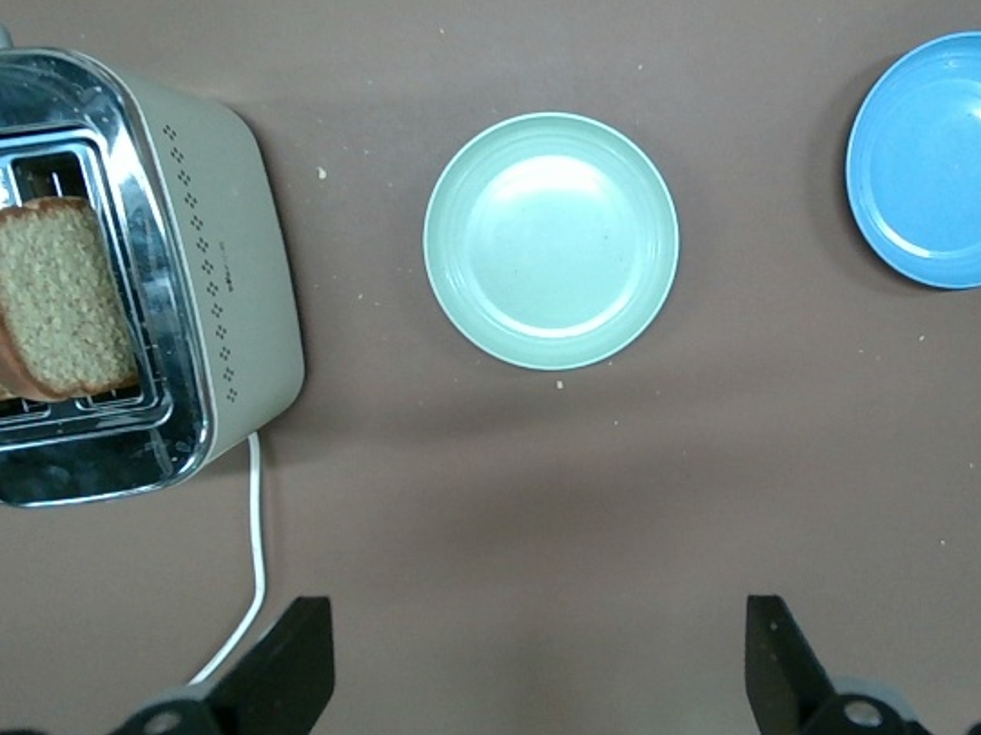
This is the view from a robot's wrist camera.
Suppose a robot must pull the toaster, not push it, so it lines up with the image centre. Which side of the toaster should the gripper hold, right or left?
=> right
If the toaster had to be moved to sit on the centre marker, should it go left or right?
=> right
